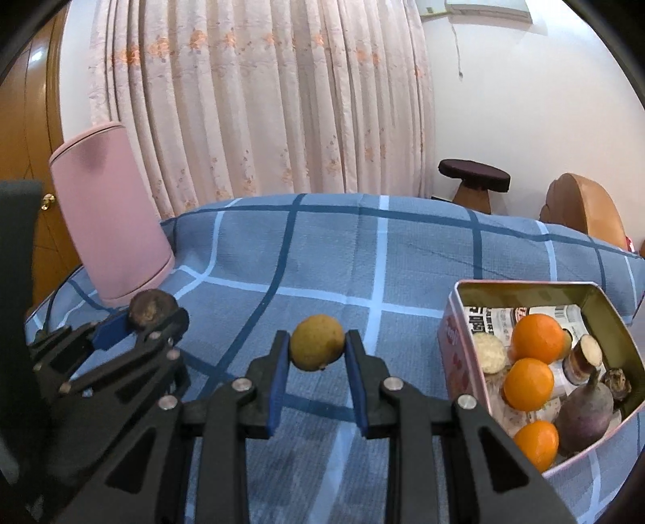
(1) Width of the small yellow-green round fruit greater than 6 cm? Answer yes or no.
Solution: no
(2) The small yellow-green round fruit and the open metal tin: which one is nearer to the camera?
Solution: the small yellow-green round fruit
